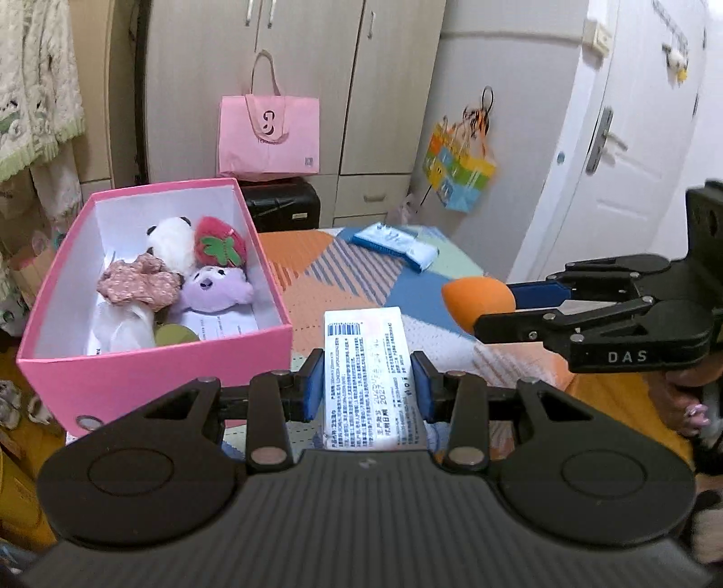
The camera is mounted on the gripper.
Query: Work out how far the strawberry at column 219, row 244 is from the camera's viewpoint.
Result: about 33.4 centimetres
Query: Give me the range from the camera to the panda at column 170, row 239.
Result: about 33.9 centimetres
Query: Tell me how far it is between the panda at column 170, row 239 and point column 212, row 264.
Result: about 6.1 centimetres
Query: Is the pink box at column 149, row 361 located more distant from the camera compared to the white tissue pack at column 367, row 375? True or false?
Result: true
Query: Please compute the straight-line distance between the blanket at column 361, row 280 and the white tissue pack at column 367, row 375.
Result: about 31.7 centimetres
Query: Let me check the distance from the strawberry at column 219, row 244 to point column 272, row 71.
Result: about 85.0 centimetres
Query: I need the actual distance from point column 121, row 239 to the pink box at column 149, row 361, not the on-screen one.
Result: about 29.5 centimetres
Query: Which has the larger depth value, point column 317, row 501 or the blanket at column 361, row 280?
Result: the blanket at column 361, row 280
